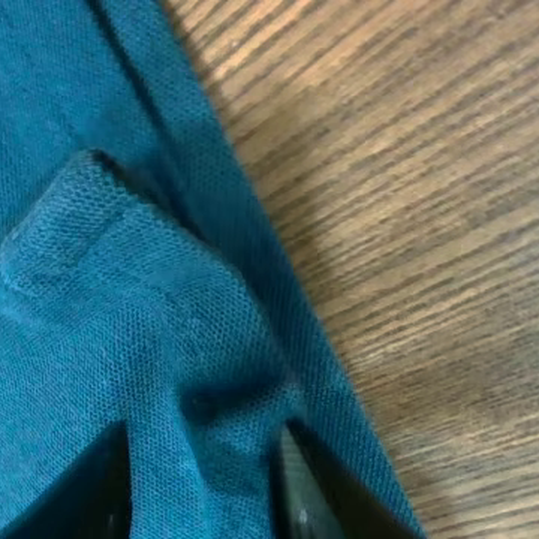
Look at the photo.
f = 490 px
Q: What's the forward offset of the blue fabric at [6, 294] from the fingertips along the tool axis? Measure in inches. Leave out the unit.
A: 1.4
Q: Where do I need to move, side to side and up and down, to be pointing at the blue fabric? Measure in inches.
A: left 2.1, then up 0.6
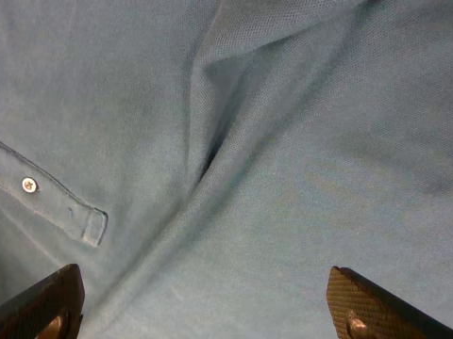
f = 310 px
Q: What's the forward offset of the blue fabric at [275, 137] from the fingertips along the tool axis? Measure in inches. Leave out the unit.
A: 3.9
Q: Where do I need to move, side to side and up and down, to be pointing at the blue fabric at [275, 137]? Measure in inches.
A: right 1.4, then up 0.5
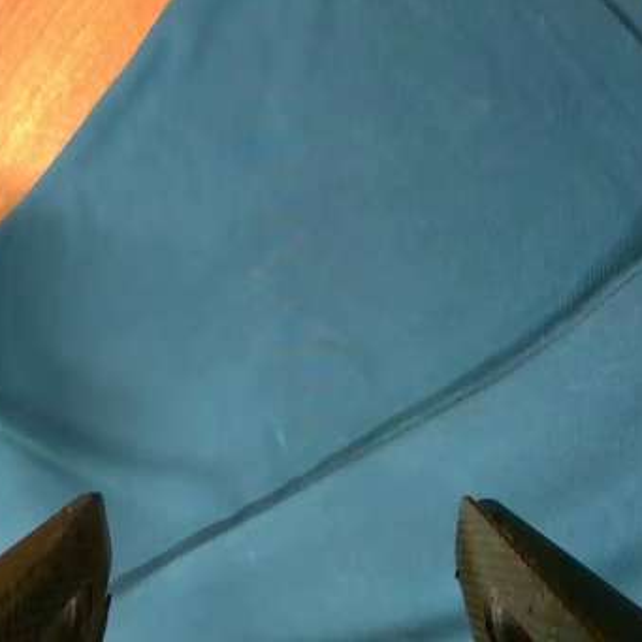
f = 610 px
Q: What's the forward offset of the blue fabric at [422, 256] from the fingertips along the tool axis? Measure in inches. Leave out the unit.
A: 7.2
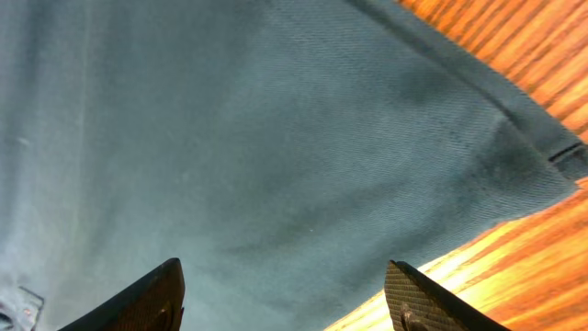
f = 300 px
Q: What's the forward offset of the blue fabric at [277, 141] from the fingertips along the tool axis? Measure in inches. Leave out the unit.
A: 3.0
